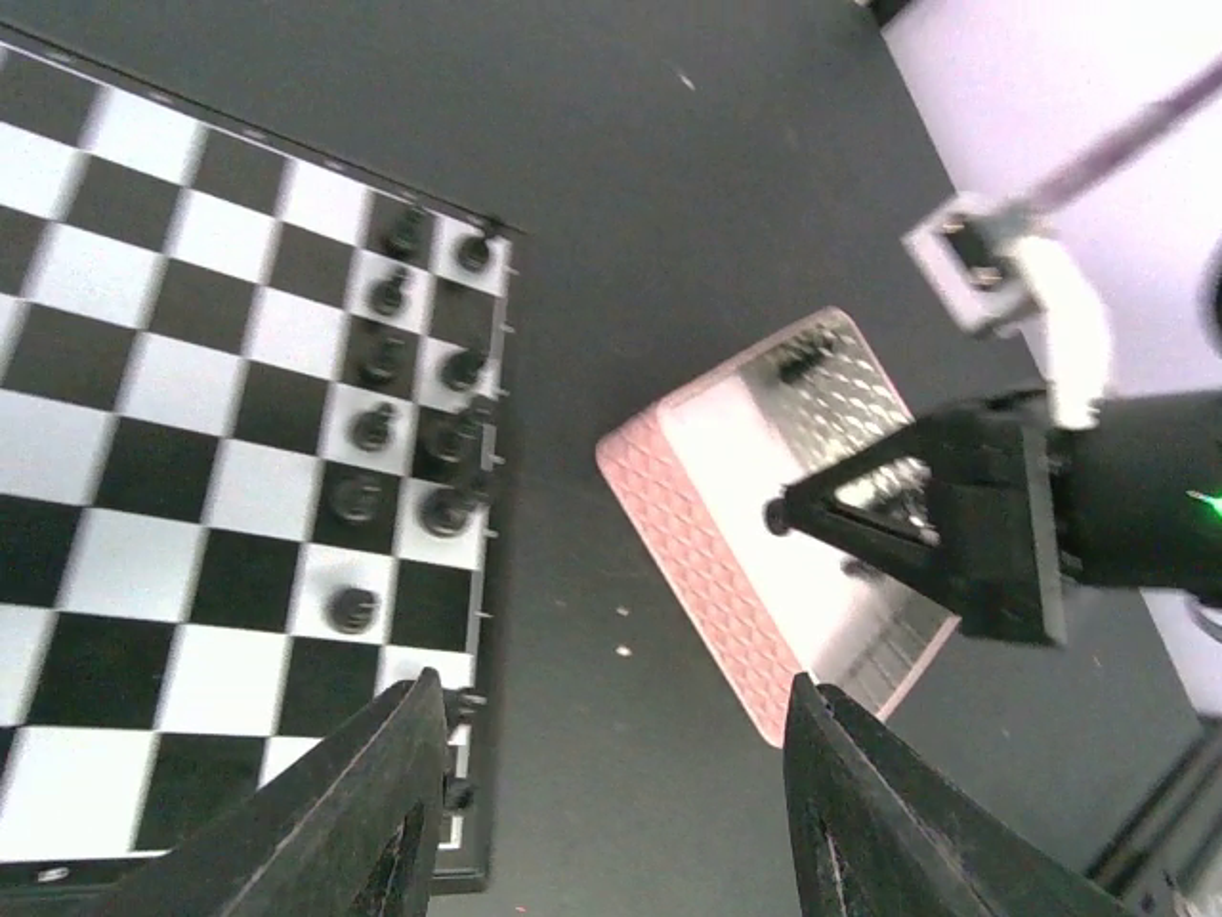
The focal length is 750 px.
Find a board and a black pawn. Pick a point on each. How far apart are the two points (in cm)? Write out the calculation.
Board: pixel (193, 258), depth ≈ 26.7 cm
Black pawn: pixel (354, 606), depth ≈ 25.1 cm
Offset across the image ≈ 13.8 cm
Depth offset = 26.7 - 25.1 = 1.6 cm
Distance = √(offset across the image² + depth offset²) = √(13.8² + 1.6²) = 13.9 cm
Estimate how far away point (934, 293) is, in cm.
59.3
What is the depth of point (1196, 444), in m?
0.188
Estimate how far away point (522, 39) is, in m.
0.427
